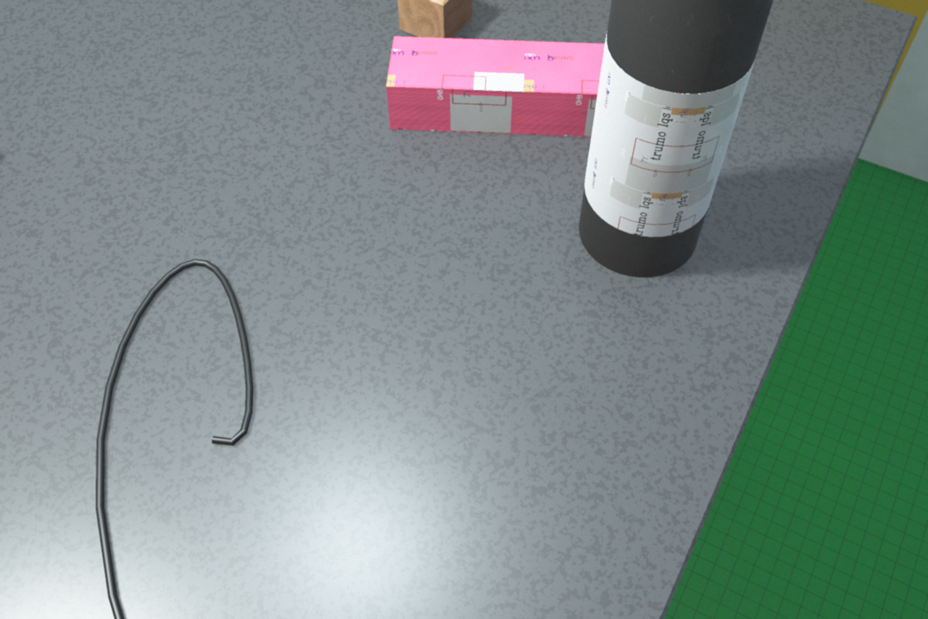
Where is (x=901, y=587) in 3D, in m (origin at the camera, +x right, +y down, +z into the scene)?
(0.646, 0.410, 1.394)

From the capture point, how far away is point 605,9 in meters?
0.735

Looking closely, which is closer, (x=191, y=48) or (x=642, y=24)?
(x=642, y=24)

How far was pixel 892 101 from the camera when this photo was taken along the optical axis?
175.7cm

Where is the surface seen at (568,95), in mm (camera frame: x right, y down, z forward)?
(69, -142, 625)

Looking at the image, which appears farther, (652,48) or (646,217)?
(646,217)

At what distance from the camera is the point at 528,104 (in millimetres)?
633

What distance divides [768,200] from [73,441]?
0.451 m

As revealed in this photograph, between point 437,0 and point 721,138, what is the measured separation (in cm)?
27.0

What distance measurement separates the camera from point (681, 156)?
1.634ft

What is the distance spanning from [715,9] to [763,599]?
3.793ft

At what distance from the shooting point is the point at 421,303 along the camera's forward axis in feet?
1.887

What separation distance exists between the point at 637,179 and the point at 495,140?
16.1cm

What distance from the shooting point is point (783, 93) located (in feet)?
2.229

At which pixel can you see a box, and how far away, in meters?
[494,86], 0.626 meters

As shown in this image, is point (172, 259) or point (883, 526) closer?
point (172, 259)

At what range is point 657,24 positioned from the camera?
0.437 metres

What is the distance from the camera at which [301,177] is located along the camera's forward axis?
63.5 centimetres
